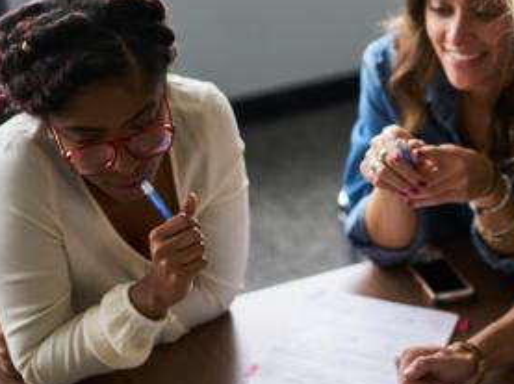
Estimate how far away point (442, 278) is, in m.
1.632
